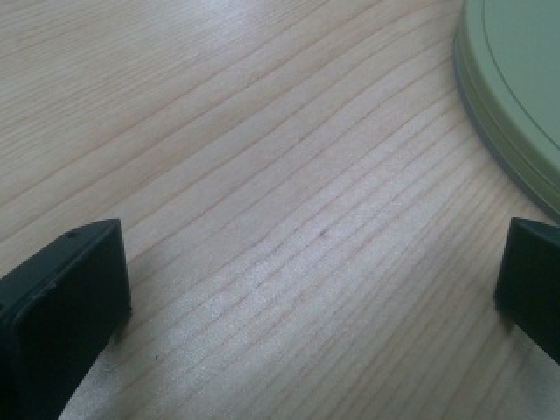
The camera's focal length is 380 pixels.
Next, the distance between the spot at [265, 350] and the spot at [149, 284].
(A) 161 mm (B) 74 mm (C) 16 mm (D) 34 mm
D
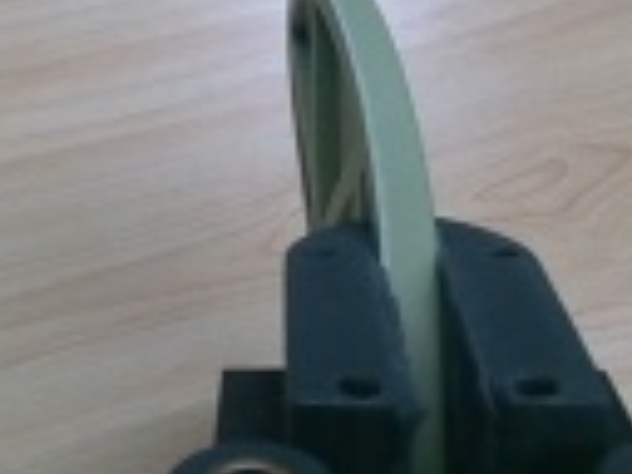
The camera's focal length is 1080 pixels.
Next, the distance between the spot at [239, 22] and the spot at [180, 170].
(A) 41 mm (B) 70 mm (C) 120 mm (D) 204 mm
B
